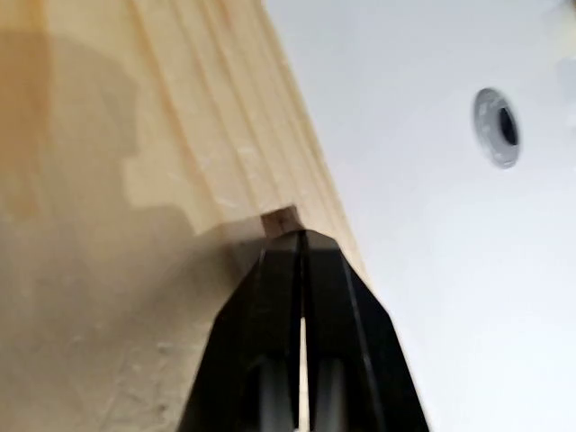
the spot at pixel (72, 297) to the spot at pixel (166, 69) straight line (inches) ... 3
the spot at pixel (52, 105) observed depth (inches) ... 3
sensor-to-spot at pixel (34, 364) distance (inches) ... 3
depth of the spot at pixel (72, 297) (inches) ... 3
